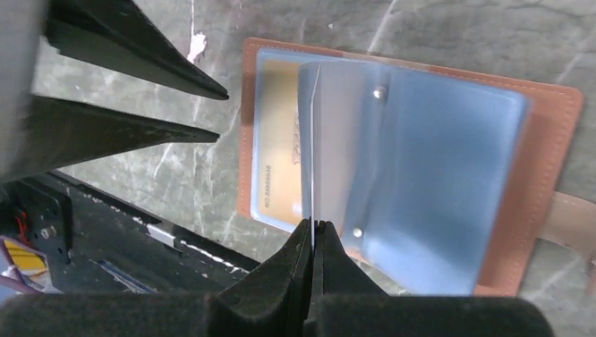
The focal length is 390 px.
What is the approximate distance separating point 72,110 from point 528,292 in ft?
0.626

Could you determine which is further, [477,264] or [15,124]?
[477,264]

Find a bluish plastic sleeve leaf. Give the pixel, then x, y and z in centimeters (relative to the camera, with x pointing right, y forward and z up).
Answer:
(429, 164), at (5.8, 16.7, 0.2)

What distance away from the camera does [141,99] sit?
0.913 feet

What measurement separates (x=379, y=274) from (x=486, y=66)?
0.117 m

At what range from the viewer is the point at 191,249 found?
287mm

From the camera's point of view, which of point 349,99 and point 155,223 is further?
point 155,223

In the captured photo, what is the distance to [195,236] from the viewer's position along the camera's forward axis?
28.5 centimetres

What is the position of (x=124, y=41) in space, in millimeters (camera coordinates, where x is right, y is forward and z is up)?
(-60, 142, 44)

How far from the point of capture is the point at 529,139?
14.7 centimetres

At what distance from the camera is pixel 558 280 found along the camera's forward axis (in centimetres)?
15.6

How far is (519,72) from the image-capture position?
14.8 cm

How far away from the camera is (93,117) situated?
13.3 centimetres

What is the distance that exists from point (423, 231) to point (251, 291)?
0.116 m

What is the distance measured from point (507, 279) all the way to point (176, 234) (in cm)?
22.5

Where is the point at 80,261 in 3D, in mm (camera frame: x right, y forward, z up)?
(-202, 376, -87)

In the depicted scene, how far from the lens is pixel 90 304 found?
0.034m

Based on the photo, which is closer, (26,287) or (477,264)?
(477,264)
